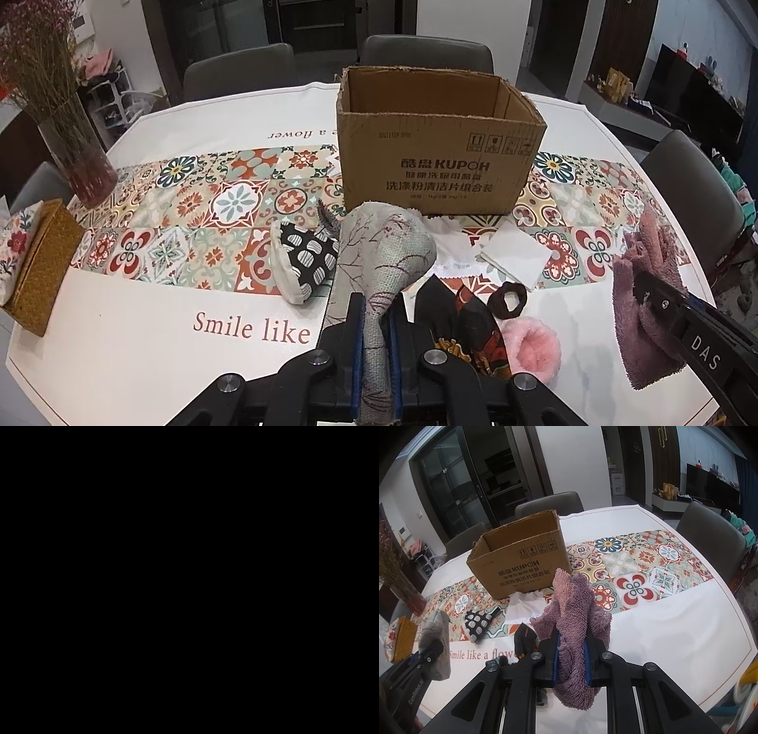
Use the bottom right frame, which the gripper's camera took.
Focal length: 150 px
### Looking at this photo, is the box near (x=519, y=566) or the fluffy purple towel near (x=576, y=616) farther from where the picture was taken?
the box

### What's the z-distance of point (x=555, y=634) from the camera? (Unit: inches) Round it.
4 inches

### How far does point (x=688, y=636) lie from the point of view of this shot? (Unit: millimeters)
226 millimeters

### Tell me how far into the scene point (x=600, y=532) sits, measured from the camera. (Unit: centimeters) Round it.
53 centimeters

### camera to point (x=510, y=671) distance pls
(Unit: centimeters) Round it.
7 centimeters

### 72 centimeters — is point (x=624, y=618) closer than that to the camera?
yes

